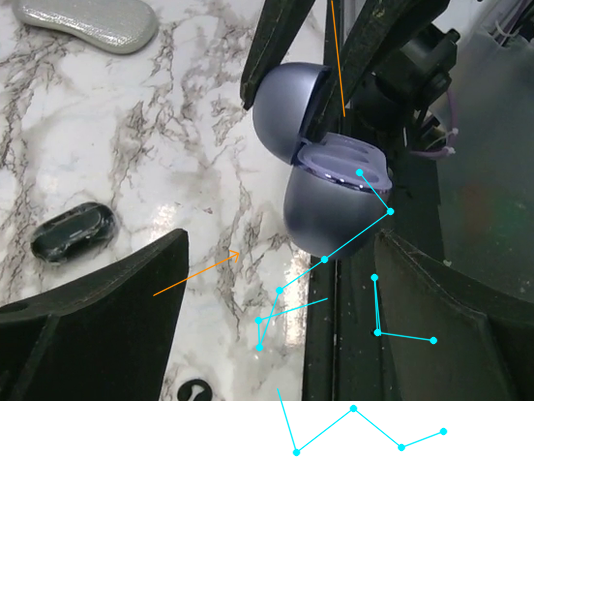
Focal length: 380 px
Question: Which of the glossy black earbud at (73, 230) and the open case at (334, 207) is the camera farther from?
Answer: the glossy black earbud

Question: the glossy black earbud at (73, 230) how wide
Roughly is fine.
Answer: 39 mm

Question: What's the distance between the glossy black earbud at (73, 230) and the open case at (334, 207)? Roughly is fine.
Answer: 296 mm

